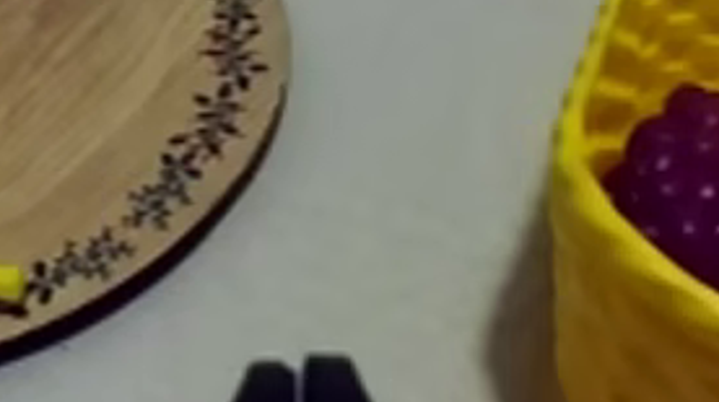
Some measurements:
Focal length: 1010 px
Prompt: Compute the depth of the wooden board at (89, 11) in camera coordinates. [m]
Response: 0.409 metres

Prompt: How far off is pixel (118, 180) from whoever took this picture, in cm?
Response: 33.8 centimetres

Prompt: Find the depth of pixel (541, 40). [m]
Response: 0.425 metres

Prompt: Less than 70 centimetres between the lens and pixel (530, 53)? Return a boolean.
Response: true

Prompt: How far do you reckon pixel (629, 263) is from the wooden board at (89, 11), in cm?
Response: 27.5 centimetres

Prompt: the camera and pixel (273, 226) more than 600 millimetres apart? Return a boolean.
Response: false

